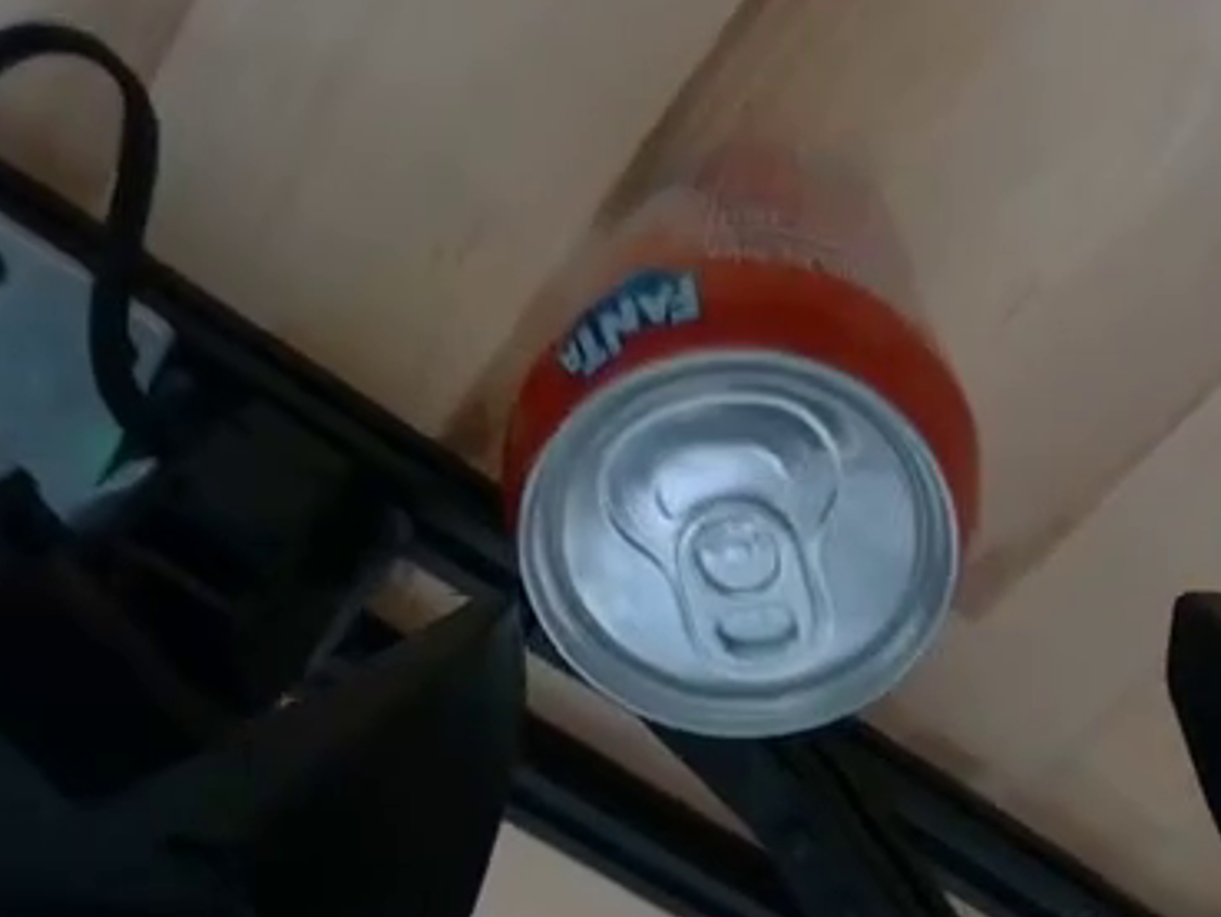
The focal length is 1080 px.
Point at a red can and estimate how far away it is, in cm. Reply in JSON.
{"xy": [742, 488], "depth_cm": 12.7}
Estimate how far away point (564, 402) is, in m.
0.128
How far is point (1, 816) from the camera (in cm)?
12.2
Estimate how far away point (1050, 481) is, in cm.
26.0
